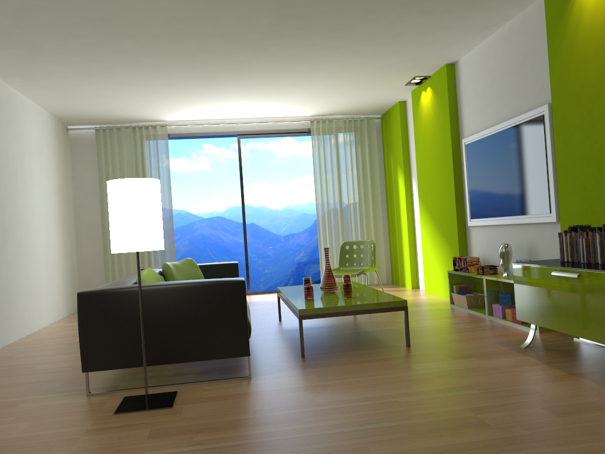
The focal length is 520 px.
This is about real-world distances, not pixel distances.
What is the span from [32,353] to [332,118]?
522 cm

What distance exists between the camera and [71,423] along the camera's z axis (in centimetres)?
267

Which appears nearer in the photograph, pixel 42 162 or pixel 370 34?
pixel 370 34

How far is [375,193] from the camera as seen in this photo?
8061 mm

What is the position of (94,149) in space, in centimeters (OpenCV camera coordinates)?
(-302, -112, 761)

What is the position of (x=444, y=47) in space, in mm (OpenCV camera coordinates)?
(1416, -1787, 5223)

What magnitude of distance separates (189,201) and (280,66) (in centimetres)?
879

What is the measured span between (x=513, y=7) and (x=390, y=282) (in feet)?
15.5

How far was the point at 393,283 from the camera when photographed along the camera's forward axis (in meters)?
8.14

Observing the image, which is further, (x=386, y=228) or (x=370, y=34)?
(x=386, y=228)

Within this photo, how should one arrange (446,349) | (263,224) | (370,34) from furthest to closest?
1. (263,224)
2. (370,34)
3. (446,349)

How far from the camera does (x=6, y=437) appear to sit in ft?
8.31

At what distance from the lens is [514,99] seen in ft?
15.3

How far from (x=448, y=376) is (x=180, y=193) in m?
11.5

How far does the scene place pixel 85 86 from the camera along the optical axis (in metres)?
5.69

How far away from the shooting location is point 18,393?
10.8ft

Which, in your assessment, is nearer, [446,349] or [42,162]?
[446,349]

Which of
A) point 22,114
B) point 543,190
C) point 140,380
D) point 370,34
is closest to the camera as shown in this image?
point 140,380

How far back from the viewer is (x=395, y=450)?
6.87 feet

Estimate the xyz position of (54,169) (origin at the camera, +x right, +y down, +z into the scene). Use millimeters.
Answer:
(-3208, -736, 6765)

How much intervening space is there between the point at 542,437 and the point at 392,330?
238cm

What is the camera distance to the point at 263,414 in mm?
2616

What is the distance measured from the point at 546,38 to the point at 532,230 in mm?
1566
